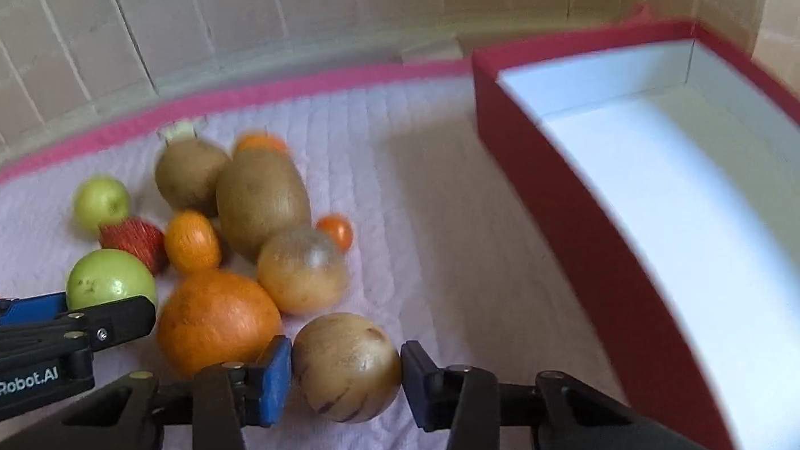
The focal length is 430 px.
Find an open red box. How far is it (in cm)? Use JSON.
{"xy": [675, 207], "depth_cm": 21.0}
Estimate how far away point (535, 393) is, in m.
0.09
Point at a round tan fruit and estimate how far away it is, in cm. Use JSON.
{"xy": [346, 366], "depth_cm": 12.0}
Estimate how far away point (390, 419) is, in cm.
18.2
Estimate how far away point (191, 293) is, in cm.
17.0
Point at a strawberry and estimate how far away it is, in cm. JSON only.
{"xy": [134, 241], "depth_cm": 22.7}
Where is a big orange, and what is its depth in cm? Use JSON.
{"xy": [216, 329], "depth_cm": 16.3}
